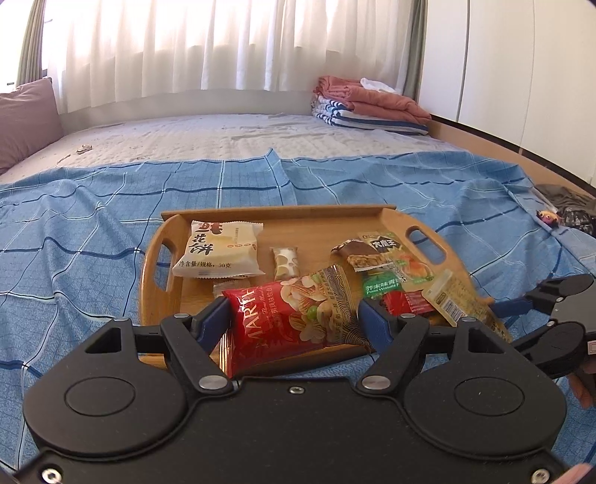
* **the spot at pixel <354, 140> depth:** 1.015 m
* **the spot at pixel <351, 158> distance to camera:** 0.765 m
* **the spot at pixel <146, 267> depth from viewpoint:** 0.240 m
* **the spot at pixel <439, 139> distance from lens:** 1.303 m
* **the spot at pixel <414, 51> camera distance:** 1.365 m
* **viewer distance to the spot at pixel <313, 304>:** 0.137 m
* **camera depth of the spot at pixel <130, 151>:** 0.745 m
